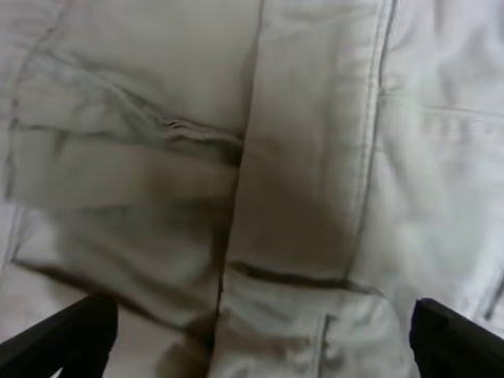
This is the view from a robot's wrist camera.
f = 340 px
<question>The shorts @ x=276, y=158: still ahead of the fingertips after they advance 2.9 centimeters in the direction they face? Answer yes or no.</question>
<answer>Yes.</answer>
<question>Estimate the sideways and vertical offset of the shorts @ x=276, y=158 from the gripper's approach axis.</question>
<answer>Right 0.4 centimeters, then up 2.9 centimeters.</answer>
